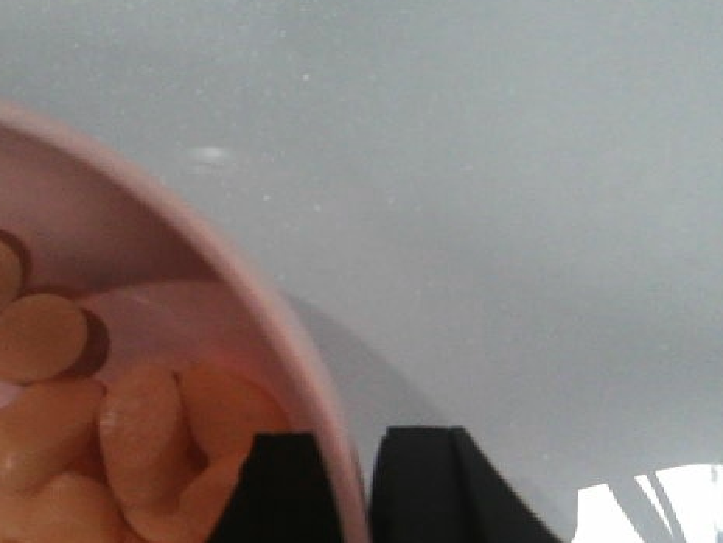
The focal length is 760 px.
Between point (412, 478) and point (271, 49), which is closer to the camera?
point (412, 478)

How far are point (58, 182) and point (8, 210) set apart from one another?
12 mm

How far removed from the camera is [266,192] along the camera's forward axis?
155mm

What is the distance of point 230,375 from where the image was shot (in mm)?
142

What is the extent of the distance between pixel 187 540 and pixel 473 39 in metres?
0.107

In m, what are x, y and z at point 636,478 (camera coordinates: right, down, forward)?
(0.053, 0.040, 0.148)

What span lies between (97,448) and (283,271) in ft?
0.162

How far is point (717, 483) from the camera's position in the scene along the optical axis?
0.146 metres

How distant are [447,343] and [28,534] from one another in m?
0.087

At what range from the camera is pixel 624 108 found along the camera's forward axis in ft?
0.470

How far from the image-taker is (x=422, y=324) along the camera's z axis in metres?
0.152

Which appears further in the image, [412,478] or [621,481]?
[621,481]

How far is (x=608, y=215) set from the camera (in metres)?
0.145

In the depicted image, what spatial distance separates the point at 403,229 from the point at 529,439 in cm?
4.8

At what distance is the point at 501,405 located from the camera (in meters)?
0.151

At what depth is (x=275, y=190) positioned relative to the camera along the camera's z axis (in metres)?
0.155

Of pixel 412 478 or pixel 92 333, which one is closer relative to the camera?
pixel 412 478

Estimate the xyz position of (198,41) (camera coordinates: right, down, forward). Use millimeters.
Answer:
(-33, -46, 154)

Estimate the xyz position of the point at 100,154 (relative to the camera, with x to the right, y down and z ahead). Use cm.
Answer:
(-5.2, -2.3, 15.1)

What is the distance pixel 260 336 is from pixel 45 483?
49mm

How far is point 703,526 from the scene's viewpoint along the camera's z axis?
0.483 feet
